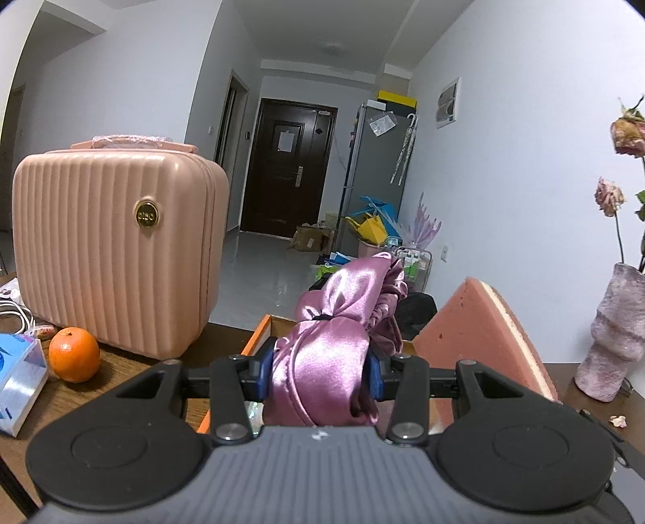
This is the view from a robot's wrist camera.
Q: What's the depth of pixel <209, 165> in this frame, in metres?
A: 0.311m.
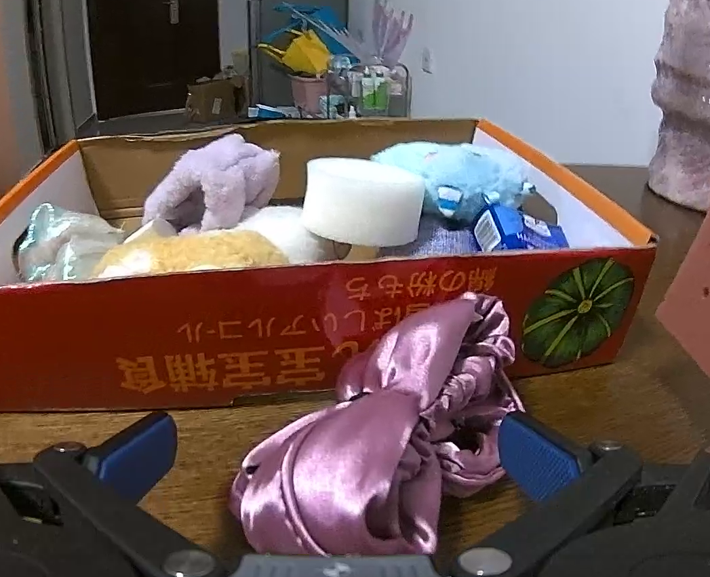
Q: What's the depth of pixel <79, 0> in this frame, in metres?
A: 3.406m.
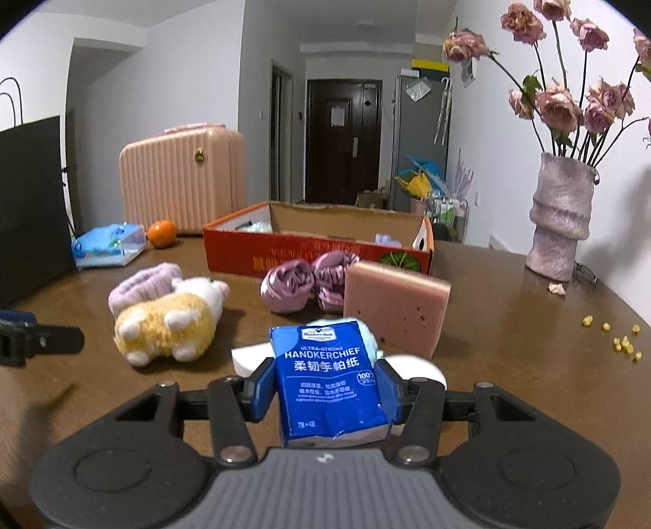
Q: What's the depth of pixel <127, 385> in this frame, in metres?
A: 0.224m.
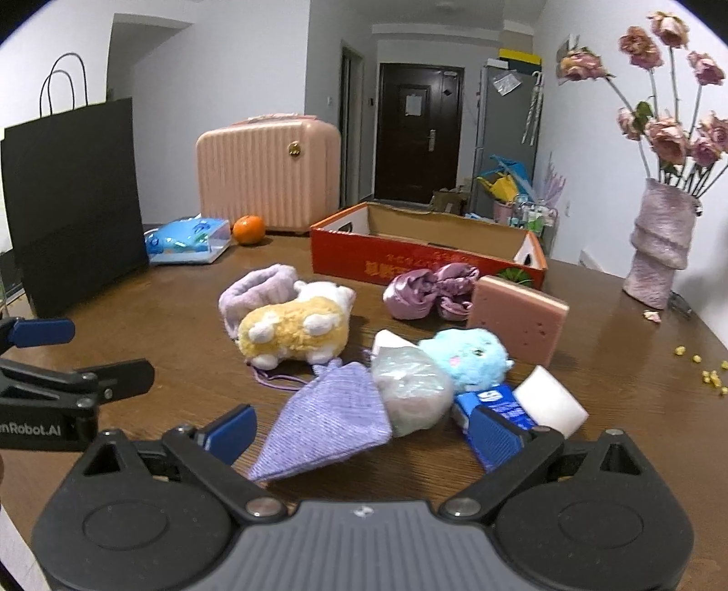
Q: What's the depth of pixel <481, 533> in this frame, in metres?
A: 0.048m.
